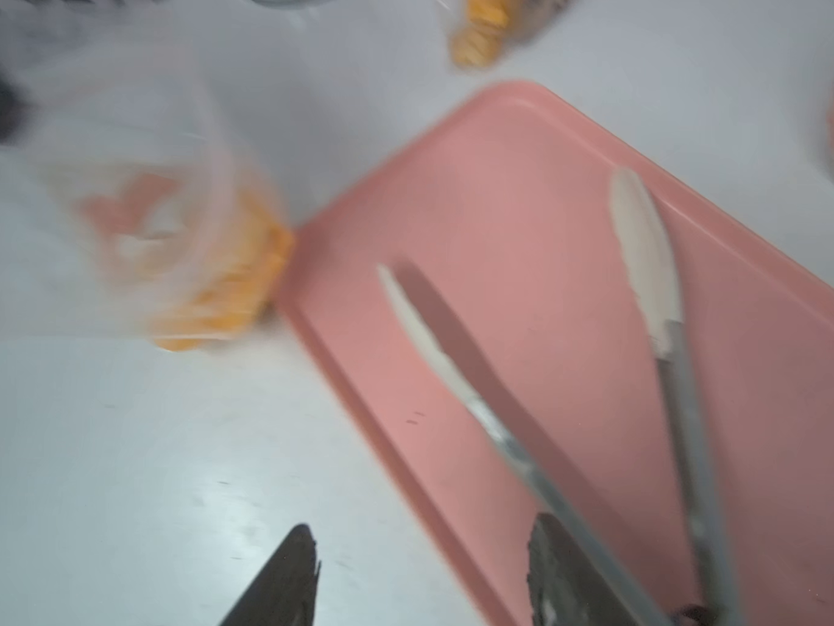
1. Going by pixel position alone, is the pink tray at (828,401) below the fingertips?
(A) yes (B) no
B
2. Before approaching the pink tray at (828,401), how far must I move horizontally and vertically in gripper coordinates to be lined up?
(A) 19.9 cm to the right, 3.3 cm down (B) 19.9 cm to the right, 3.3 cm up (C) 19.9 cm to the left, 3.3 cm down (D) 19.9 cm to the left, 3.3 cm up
A
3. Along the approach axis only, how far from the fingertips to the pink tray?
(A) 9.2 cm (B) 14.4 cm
A
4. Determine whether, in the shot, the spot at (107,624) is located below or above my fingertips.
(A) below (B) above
A
